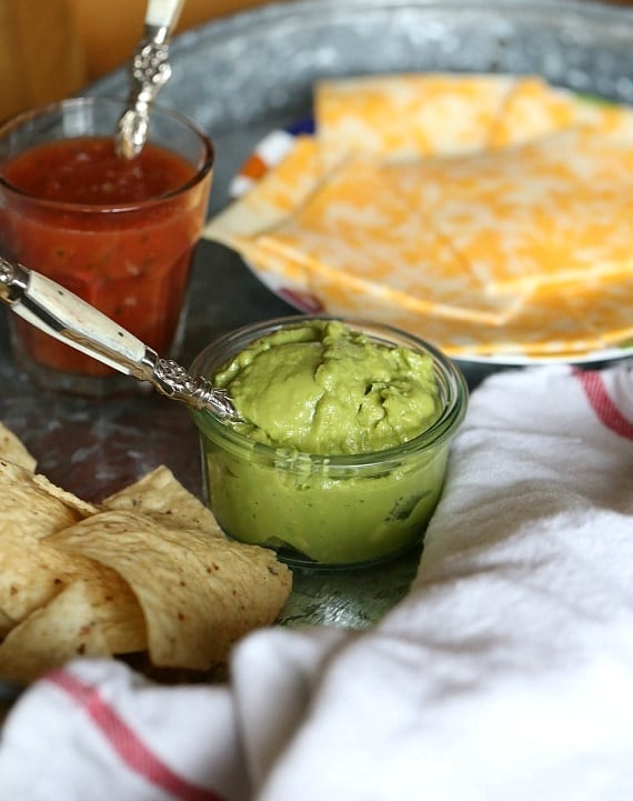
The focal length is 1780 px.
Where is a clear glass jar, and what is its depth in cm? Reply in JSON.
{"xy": [327, 484], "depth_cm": 52.6}
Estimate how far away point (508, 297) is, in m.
0.685
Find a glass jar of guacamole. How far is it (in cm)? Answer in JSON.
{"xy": [329, 438], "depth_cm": 52.5}
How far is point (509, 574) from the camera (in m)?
0.465
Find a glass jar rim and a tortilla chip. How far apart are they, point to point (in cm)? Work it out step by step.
Glass jar rim: pixel (369, 458), depth ≈ 52.0 cm
Tortilla chip: pixel (186, 582), depth ≈ 49.5 cm
Gap across the image ≈ 6.2 cm
Depth gap = 52.0 − 49.5 = 2.5 cm
Straight-line distance = √(gap across the image² + depth gap²) = √(6.2² + 2.5²) = 6.7 cm
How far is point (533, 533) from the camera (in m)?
0.484
